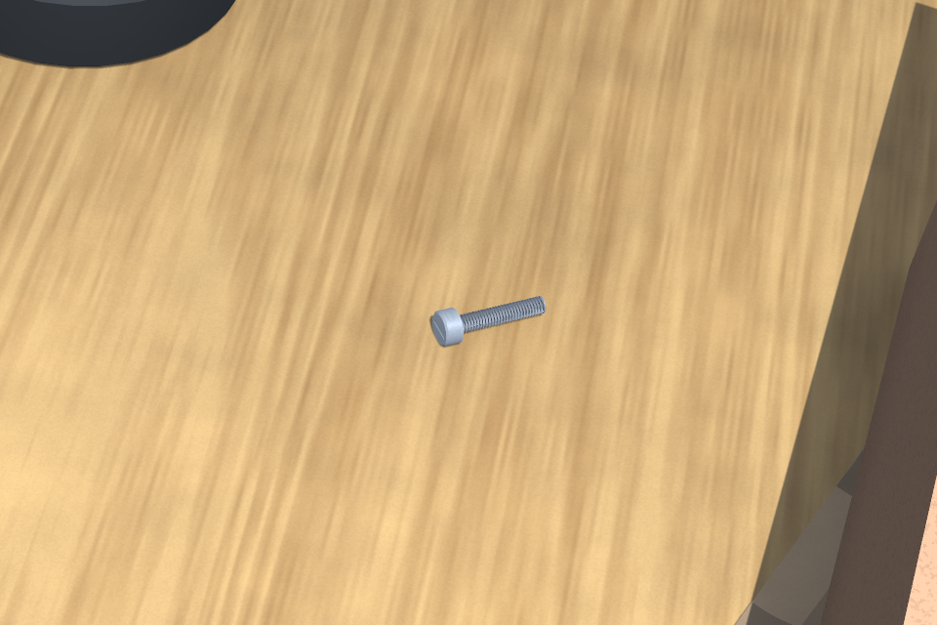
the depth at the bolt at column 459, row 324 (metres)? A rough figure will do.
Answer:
0.85m
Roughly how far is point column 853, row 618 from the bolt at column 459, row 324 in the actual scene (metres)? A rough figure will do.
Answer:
0.19m
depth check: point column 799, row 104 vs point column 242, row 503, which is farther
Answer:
point column 799, row 104
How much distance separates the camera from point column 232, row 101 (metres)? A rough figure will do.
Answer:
0.91m
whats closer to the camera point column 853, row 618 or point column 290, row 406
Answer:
point column 853, row 618
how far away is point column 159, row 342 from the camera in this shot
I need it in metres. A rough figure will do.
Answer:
0.83m
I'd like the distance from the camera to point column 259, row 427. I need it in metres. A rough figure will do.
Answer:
0.82m
